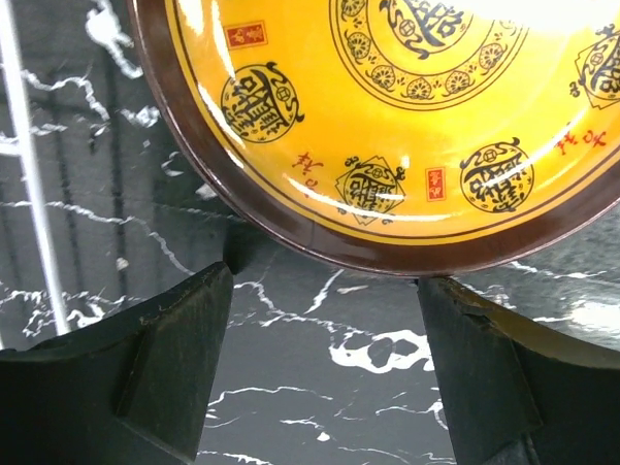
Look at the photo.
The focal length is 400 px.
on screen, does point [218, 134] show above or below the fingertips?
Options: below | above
above
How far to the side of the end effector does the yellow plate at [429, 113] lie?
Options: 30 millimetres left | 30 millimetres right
30 millimetres right
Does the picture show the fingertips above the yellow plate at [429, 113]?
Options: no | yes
no
